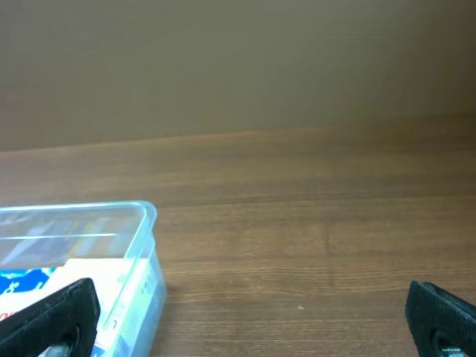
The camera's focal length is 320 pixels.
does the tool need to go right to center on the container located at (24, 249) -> nope
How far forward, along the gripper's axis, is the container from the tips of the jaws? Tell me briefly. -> Roughly 18.1 cm ahead of the tips.
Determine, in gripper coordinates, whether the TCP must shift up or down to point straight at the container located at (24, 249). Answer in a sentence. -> Shift down.
